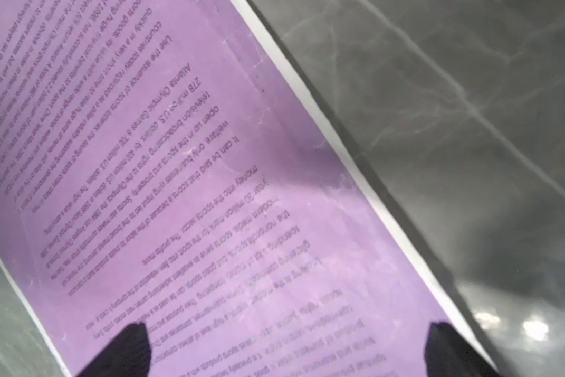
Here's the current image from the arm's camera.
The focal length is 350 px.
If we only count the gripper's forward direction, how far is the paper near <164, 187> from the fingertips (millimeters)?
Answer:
67 millimetres.
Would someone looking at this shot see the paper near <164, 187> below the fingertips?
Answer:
No.
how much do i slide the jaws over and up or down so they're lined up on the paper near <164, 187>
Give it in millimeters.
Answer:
Left: 50 millimetres; up: 2 millimetres.
